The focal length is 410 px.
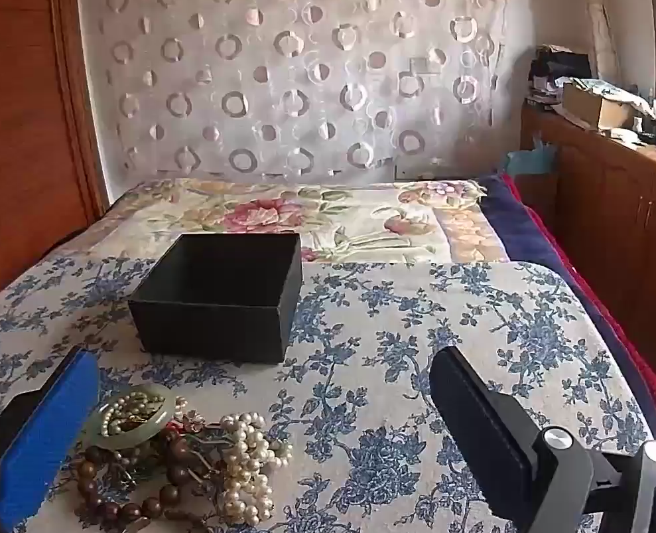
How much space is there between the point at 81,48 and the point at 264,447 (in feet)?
8.146

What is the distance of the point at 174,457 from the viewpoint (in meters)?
0.218

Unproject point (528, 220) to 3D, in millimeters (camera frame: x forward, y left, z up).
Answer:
(1184, -642, 132)

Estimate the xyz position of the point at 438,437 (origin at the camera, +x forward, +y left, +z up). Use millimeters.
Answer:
(255, -78, -116)

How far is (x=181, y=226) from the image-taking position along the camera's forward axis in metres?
1.251

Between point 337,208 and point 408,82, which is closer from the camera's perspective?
point 337,208

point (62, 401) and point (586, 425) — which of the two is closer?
point (62, 401)

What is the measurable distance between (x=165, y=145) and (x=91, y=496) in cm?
226.9

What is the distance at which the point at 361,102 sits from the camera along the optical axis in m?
2.034

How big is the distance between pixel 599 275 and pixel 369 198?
3.345ft

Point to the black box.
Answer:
[221,299]

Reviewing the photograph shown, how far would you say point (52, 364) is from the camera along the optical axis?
0.306 m

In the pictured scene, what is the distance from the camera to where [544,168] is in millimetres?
1701

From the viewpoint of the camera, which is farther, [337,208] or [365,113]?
[365,113]

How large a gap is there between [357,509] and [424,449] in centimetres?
6.2

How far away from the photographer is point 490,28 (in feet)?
5.856

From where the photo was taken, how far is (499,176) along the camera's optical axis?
1.491m

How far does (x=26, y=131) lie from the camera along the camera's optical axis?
0.944m
